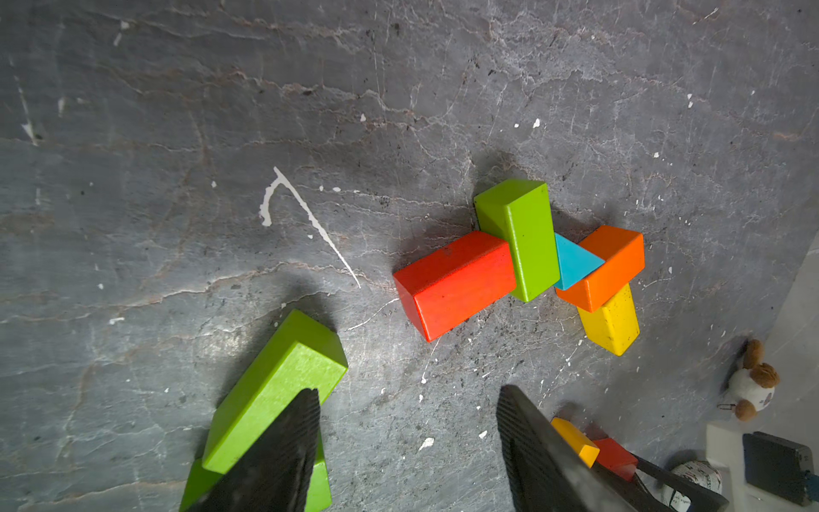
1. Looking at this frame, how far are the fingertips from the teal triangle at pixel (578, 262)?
14.2 cm
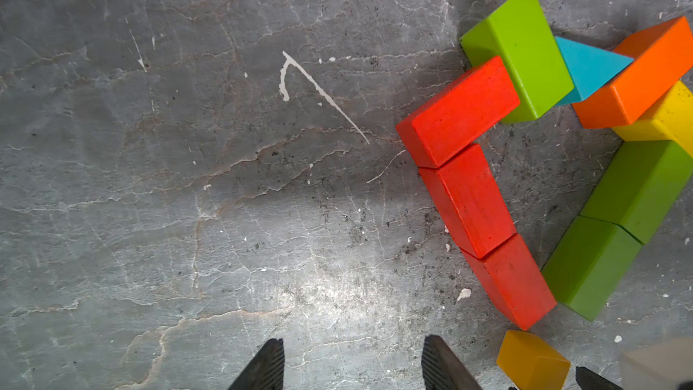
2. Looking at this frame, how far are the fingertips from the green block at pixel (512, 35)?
16.7 cm
